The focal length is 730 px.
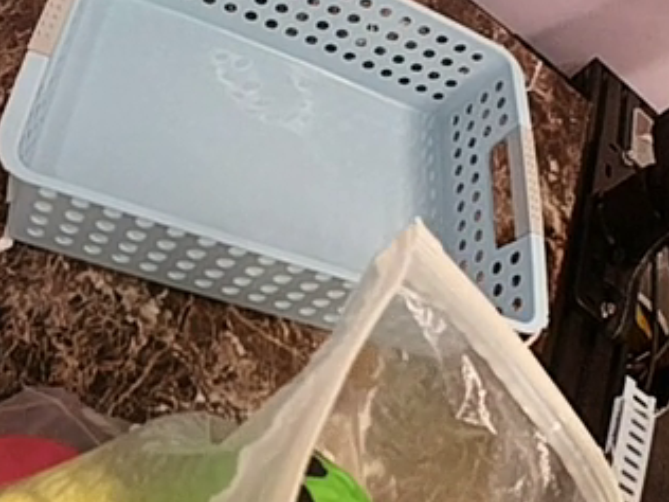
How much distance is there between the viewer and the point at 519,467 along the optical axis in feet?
0.701

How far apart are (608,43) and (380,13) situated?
0.372m

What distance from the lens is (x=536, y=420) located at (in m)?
0.204

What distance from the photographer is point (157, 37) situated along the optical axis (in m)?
0.438

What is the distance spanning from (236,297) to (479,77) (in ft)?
0.790

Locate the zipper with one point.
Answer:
(320, 386)

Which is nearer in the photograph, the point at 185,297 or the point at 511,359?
the point at 511,359

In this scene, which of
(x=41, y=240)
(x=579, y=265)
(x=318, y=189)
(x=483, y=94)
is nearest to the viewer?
(x=41, y=240)

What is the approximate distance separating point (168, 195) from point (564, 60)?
51.6cm

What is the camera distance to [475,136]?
1.604ft

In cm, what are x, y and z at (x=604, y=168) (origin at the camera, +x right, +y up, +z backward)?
(24.5, 7.4, -62.6)

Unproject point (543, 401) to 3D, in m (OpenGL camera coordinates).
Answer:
(0.060, -0.043, -0.200)

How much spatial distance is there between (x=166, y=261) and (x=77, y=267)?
0.170 ft

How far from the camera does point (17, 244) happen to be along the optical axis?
346 millimetres

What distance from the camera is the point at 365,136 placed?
0.493m

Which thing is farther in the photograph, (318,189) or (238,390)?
(318,189)

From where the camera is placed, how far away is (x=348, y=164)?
47.5 cm

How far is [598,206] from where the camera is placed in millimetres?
581
